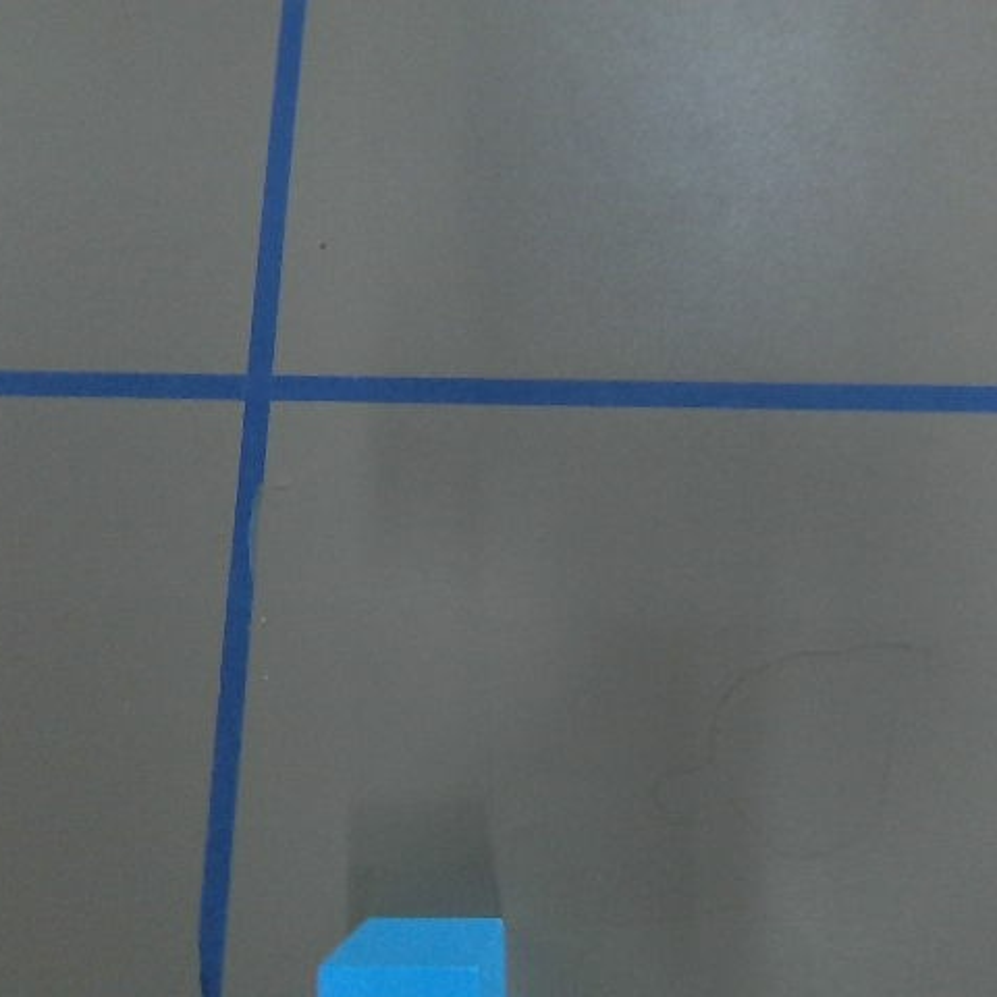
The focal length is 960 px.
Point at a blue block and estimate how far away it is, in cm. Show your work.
Location: (437, 946)
Opposite edges: (331, 957), (503, 957)
Apparent size = 503 - 331 = 172 px
Physical size ~ 5.4 cm
Distance from the camera = focal length * physical size / apparent size = 960 * 5.4 / 172 = 30.1 cm
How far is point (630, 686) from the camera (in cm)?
34.1
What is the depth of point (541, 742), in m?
0.341
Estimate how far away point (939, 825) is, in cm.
32.9
